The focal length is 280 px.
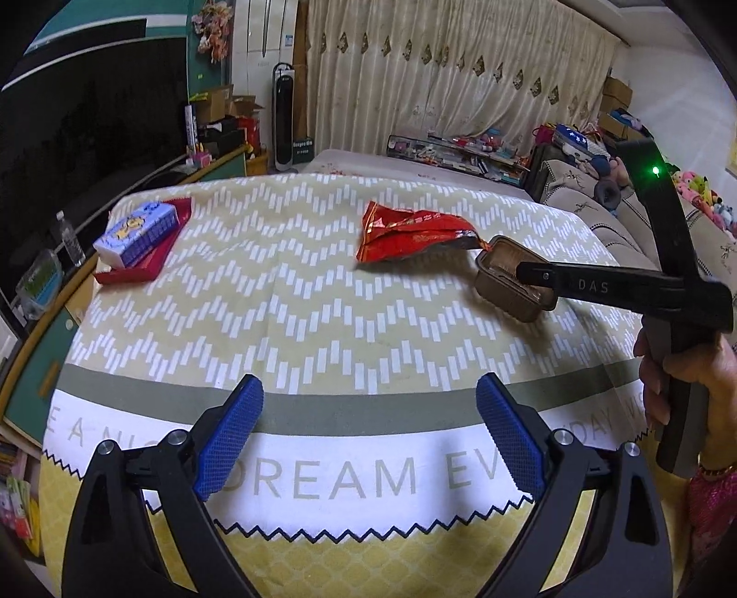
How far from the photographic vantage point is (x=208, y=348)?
0.481 ft

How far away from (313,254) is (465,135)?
107.57 inches

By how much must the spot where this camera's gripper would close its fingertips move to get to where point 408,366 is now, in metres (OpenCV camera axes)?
(0.024, 0.001, 0.025)

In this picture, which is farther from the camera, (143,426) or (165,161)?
(165,161)

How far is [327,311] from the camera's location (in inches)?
6.96

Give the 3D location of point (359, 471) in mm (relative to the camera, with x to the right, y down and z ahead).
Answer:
(-3, 77, 113)

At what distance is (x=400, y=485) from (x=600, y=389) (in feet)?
0.551

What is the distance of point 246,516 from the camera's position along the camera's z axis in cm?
8.9

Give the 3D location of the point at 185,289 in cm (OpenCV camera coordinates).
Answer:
(-13.0, -1.0, 17.5)

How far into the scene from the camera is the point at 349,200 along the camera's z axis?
25.8 centimetres

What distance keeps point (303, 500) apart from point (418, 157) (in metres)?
2.473

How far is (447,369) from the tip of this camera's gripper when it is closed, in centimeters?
5.5

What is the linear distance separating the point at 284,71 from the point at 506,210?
2.127 meters

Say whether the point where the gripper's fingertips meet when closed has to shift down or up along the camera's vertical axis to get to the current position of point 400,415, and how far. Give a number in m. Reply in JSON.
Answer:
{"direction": "down", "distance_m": 0.022}

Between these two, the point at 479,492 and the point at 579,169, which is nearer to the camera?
the point at 479,492

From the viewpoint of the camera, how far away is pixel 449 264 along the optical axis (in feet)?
0.746

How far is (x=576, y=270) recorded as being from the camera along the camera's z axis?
0.132 meters

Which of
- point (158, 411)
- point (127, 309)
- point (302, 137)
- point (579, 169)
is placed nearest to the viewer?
point (158, 411)

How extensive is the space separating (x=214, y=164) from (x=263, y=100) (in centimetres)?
84.6

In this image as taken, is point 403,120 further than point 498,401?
Yes

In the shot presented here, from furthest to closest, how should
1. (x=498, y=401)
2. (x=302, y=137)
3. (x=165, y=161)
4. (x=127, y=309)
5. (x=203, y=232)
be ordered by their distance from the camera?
(x=302, y=137)
(x=165, y=161)
(x=203, y=232)
(x=127, y=309)
(x=498, y=401)

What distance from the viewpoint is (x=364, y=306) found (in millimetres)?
183

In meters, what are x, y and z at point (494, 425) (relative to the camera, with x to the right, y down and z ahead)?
(0.049, 0.047, 0.093)

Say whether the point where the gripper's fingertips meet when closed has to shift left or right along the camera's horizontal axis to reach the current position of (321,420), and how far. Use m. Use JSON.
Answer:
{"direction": "left", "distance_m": 0.021}

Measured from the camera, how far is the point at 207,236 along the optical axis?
219mm

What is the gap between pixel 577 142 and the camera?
4.835ft

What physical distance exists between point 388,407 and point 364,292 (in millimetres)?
83
